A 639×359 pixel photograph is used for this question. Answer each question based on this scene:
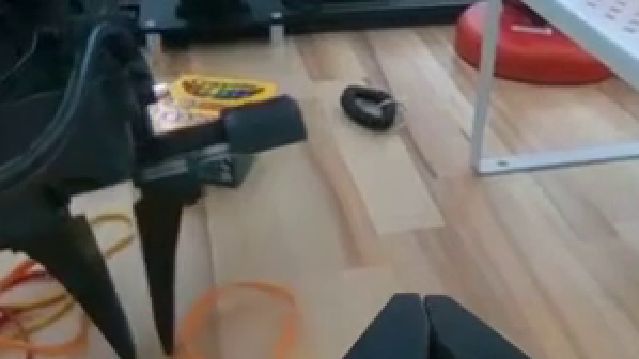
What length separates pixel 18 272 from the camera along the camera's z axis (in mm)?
365

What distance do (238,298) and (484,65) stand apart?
0.646 ft

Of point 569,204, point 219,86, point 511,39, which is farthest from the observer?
point 511,39

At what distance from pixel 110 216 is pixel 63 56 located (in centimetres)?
15.4

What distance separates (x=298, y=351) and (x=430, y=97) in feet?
0.93

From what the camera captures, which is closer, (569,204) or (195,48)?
(569,204)

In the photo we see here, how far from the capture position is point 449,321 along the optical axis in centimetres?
9.2

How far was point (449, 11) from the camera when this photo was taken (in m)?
0.68

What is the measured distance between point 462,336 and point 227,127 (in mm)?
224

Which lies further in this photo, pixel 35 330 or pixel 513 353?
pixel 35 330

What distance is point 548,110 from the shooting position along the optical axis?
52.7 centimetres

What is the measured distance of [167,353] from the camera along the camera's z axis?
1.049 feet

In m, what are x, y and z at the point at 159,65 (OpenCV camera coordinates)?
(-0.134, -0.096, 0.598)

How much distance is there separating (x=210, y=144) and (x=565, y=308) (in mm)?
192

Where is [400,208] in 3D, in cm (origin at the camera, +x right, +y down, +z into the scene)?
(5.0, 1.8, 41.7)

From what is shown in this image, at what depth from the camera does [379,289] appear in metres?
0.36

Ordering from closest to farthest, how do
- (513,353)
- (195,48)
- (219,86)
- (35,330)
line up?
(513,353) < (35,330) < (219,86) < (195,48)

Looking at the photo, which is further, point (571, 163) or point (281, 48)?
point (281, 48)

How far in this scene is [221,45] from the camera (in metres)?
0.64

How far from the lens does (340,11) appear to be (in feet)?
2.17

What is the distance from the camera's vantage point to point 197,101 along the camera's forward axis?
0.48 metres

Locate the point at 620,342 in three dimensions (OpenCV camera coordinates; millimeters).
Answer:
(145, 78, 319)
